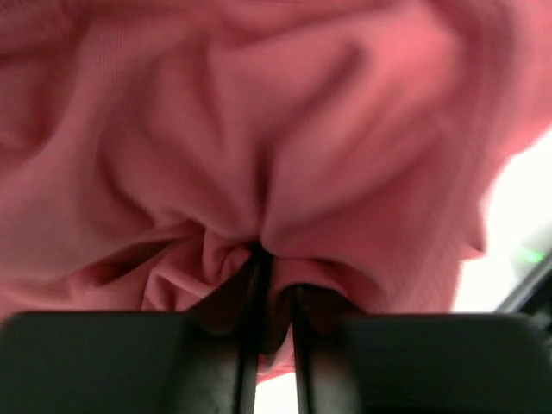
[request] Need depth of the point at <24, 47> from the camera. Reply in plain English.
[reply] The point at <24, 47> lies at roughly 109 mm from the camera.
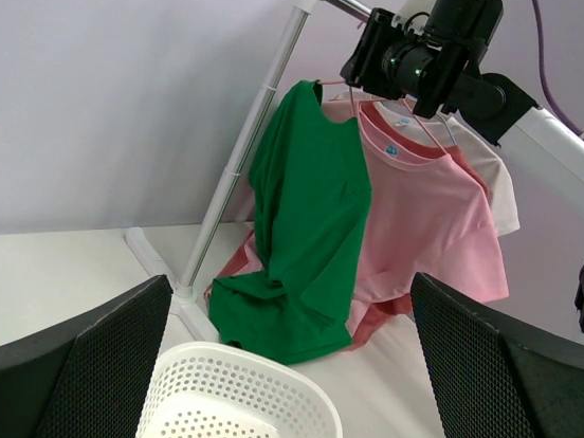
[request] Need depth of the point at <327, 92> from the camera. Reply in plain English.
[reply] The point at <327, 92> lies at roughly 941 mm from the camera.
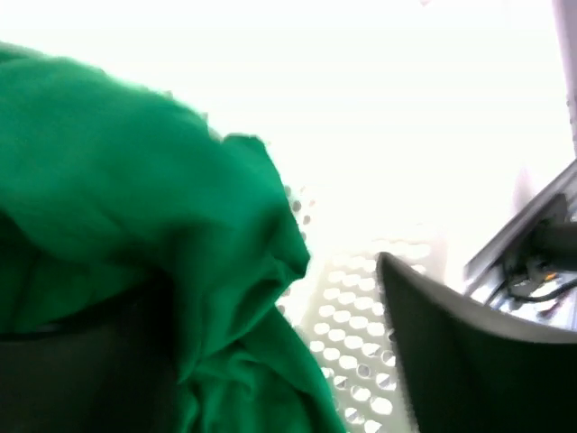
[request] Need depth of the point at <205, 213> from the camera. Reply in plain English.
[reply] The point at <205, 213> lies at roughly 100 mm from the camera.
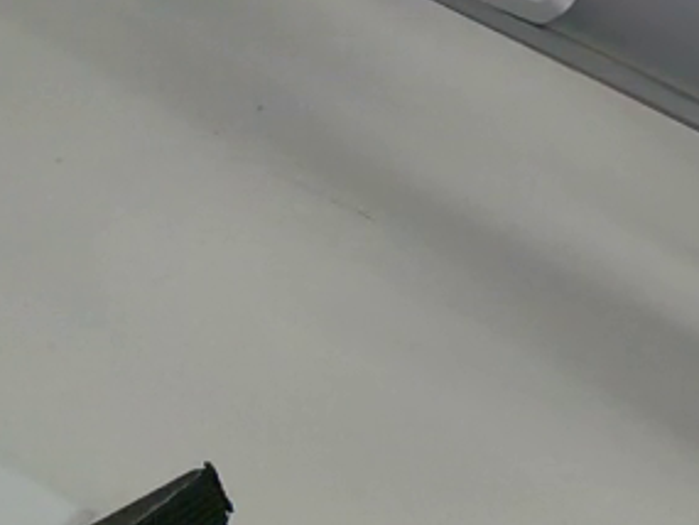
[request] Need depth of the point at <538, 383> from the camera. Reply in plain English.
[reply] The point at <538, 383> lies at roughly 498 mm from the camera.
